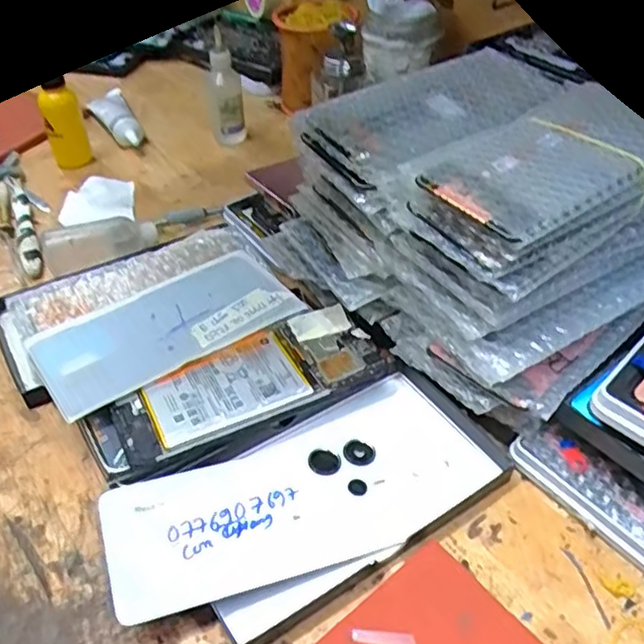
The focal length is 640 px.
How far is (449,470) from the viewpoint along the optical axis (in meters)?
0.372

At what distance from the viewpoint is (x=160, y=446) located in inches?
13.92

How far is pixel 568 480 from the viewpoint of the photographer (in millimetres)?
349

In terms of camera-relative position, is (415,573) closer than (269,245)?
Yes

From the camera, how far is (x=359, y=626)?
308mm

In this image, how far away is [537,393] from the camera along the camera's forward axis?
0.356m

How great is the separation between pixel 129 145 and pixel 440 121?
341 mm

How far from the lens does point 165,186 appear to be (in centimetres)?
58.4

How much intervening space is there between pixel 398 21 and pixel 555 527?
1.341 feet

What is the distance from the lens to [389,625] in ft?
1.008

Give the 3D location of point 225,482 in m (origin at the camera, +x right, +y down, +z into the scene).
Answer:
(-0.053, 0.088, 0.352)

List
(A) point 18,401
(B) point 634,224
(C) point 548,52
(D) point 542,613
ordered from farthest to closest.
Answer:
(C) point 548,52 > (A) point 18,401 > (B) point 634,224 > (D) point 542,613

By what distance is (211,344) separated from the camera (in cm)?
40.7

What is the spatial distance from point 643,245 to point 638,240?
1.9 centimetres

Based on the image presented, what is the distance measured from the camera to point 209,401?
376 millimetres

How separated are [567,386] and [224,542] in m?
0.201

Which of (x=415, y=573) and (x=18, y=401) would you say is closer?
(x=415, y=573)

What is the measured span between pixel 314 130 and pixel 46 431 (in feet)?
0.800

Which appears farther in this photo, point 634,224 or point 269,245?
point 269,245

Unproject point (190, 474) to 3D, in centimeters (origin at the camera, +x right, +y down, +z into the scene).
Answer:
(-7.2, 8.4, 35.4)

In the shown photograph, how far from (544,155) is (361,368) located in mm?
160

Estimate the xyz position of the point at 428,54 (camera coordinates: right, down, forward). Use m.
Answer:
(0.092, -0.233, 0.560)

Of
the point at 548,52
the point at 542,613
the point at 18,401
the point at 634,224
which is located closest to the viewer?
the point at 542,613
